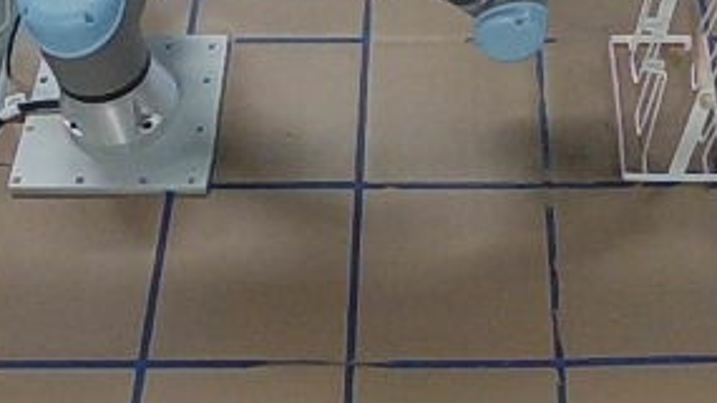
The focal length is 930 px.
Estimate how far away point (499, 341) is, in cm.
107.3
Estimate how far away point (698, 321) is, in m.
1.083
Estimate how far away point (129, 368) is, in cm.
106.0
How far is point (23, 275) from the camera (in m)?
1.119
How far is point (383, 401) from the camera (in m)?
1.039
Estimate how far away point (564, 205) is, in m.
1.162
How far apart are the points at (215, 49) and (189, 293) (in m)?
0.363
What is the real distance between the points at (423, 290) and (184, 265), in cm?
29.2
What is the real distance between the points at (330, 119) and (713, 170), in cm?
50.0
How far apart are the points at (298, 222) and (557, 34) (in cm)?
45.5
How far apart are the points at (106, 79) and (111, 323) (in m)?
0.288
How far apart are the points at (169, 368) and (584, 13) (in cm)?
73.8
